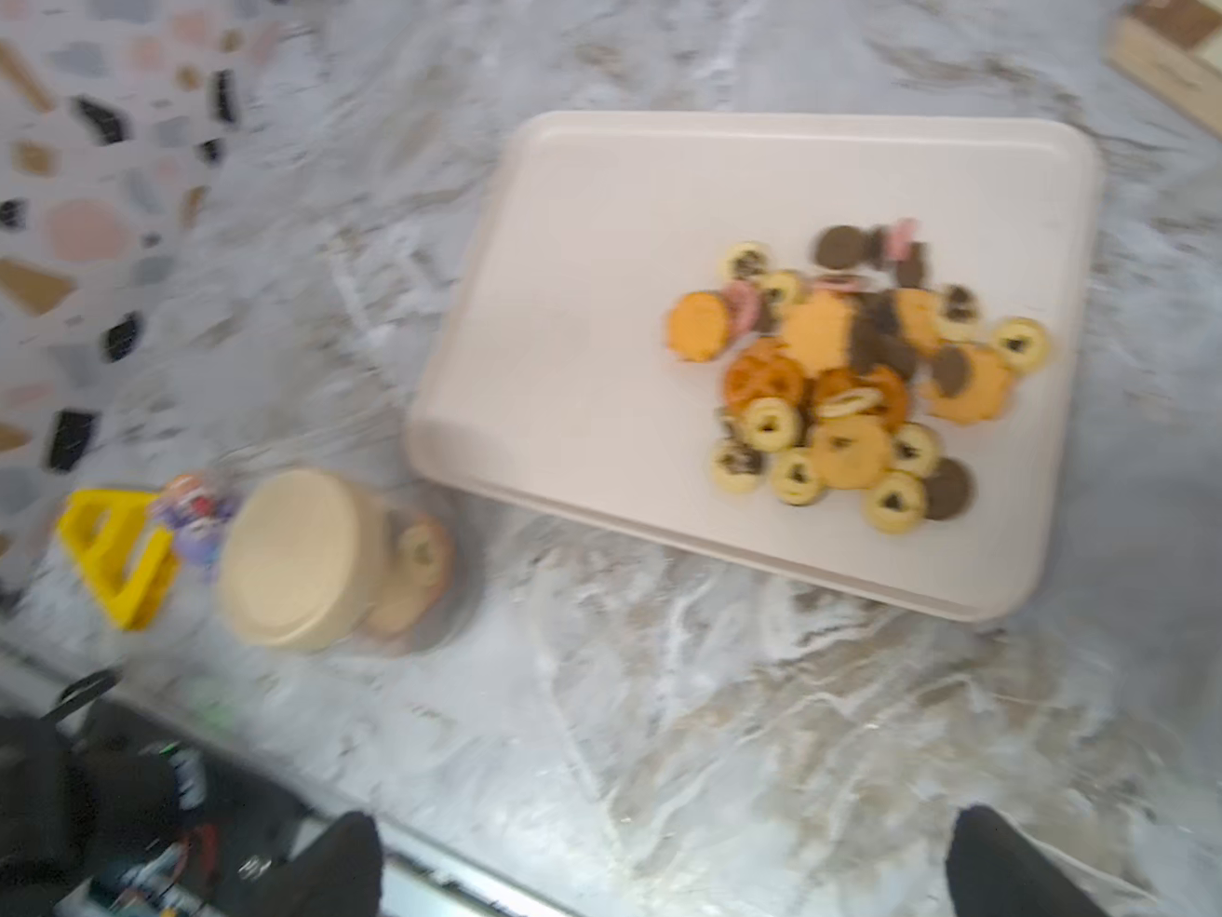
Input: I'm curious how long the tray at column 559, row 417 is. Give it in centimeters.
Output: 38.6 centimeters.
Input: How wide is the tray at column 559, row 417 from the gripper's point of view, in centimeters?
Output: 27.0 centimeters.
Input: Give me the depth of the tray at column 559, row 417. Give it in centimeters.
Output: 39.9 centimeters.
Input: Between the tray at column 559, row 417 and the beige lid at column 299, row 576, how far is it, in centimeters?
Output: 16.9 centimeters.
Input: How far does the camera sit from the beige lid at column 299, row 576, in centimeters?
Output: 29.0 centimeters.
